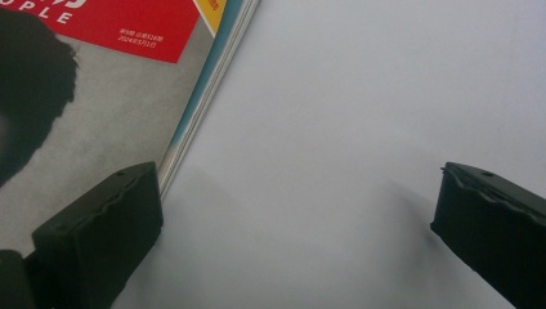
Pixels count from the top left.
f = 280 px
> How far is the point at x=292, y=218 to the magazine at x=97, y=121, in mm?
89
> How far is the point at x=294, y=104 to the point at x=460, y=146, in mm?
73
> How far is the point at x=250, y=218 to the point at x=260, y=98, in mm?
52
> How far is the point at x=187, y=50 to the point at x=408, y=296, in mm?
136
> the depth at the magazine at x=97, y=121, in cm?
11.5
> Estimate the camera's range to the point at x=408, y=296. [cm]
9.5
